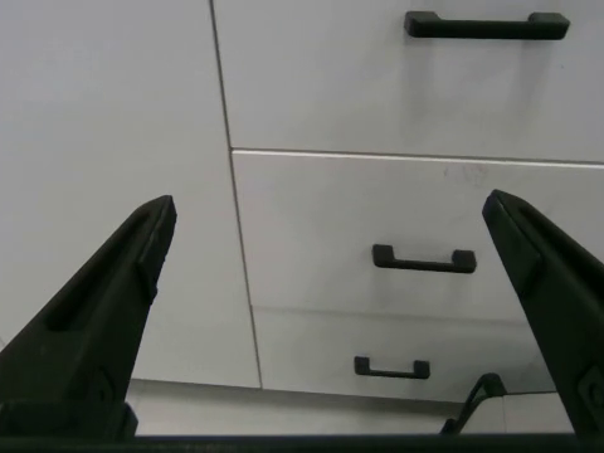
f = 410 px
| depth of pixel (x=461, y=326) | 47.2 centimeters |
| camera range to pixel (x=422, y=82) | 30.1 centimeters |
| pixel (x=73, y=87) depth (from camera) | 32.0 centimeters |
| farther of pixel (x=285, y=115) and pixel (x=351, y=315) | Pixel (x=351, y=315) |
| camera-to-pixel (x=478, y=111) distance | 31.2 centimeters |
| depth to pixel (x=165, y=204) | 12.2 centimeters |
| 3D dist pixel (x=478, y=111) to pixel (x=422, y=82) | 5.1 centimeters |
